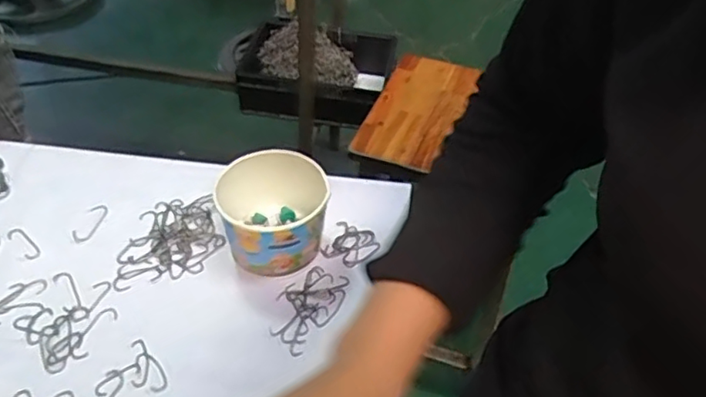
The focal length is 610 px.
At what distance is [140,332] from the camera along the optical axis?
49.4cm

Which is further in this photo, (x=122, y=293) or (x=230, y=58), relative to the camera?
(x=230, y=58)

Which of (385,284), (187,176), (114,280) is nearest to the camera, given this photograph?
(385,284)

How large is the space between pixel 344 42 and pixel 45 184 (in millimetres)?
1102

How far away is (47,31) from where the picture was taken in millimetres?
2447

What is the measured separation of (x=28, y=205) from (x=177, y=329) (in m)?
0.209

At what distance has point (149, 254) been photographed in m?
0.550

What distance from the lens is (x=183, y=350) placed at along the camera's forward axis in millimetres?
484

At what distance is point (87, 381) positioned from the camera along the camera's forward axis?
1.524 feet

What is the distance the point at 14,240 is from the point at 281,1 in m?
1.781

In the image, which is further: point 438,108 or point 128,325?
point 438,108

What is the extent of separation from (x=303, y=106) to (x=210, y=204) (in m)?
0.789

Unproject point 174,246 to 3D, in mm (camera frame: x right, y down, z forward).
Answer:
(-161, 43, 558)

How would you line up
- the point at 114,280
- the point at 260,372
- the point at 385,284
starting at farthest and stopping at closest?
1. the point at 114,280
2. the point at 260,372
3. the point at 385,284

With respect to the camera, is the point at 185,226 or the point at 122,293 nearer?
the point at 122,293

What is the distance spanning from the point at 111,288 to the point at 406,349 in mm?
317

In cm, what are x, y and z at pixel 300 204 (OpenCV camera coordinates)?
(-4.9, 0.6, 58.2)

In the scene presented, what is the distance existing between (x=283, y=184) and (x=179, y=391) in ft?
0.648

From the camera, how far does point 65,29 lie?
2472mm

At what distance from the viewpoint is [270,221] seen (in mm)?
577

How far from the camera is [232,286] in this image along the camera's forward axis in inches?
20.84

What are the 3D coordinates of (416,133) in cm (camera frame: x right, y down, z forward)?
(10.3, -10.5, 98.1)

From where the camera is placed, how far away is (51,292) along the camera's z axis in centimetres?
52.0
